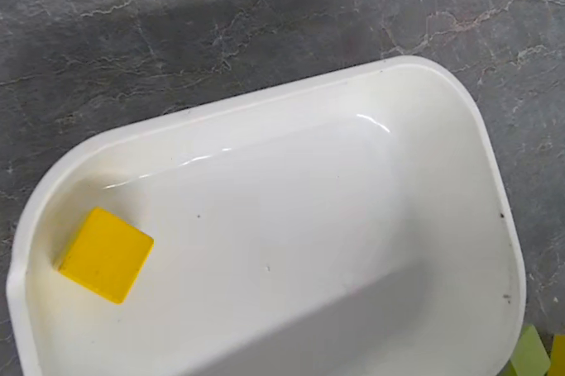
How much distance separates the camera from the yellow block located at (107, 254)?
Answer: Looks like 237 mm.
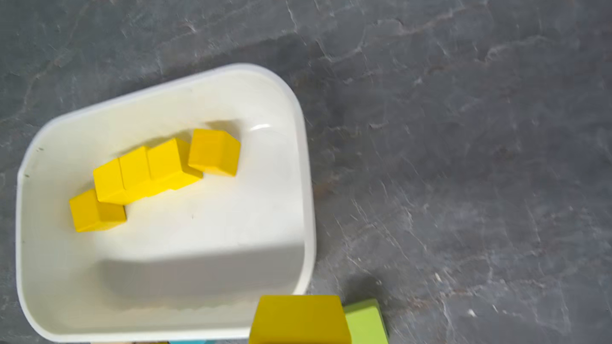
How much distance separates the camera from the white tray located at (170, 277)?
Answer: Looks like 264 mm.
